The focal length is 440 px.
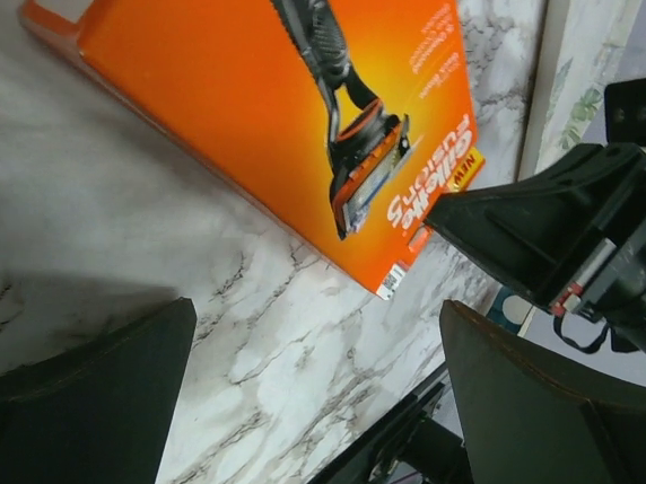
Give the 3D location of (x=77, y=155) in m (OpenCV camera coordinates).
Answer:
(-0.058, -0.021, 0.107)

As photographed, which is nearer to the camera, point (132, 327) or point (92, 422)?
point (92, 422)

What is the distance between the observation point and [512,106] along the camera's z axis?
360 mm

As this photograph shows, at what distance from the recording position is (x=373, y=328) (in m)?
0.313

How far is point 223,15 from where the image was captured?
0.094 metres

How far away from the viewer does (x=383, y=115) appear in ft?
0.516

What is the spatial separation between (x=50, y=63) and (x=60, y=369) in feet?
0.209

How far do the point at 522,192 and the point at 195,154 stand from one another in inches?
7.54

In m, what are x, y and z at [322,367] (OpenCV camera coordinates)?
(0.000, 0.077, 0.271)

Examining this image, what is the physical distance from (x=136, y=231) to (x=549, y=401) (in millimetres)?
111

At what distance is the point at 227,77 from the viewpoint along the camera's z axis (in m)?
0.101

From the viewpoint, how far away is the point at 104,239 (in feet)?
0.397

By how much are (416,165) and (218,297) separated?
0.101 metres

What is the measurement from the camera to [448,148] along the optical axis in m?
0.212

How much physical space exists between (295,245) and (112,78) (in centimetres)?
11.9

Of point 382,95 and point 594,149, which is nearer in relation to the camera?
point 382,95

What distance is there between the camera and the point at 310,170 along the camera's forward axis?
0.457 feet

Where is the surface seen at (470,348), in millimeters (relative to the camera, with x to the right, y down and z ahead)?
(40, 29, 118)

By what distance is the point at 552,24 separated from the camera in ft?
1.080

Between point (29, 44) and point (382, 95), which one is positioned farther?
point (382, 95)

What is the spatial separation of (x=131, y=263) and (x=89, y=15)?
72mm

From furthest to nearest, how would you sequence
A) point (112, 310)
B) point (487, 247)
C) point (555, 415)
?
point (487, 247), point (112, 310), point (555, 415)

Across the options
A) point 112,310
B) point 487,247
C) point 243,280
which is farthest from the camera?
point 487,247
